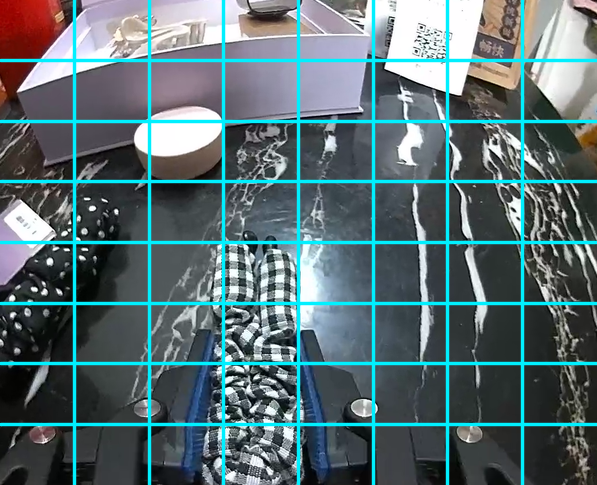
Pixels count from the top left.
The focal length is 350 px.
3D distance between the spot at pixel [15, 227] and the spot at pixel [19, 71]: 0.225 m.
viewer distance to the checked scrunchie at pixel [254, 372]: 0.103 m.
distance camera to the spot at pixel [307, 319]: 0.137 m.
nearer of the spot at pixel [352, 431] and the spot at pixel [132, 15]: The spot at pixel [352, 431].
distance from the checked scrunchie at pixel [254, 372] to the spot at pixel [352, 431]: 0.039 m.
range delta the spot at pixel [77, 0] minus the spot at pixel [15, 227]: 0.142 m.
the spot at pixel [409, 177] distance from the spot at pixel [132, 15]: 0.333 m.
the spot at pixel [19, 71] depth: 0.231 m.
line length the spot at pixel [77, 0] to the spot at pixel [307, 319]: 0.424 m.
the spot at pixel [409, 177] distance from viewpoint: 0.196 m.
